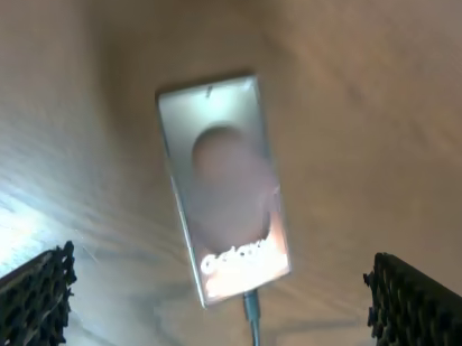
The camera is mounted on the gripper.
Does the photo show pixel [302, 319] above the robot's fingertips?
no

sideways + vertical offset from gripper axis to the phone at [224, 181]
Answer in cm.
0.3 cm left and 7.2 cm down

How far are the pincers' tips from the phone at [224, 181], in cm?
17.6 cm

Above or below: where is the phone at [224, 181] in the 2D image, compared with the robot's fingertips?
above

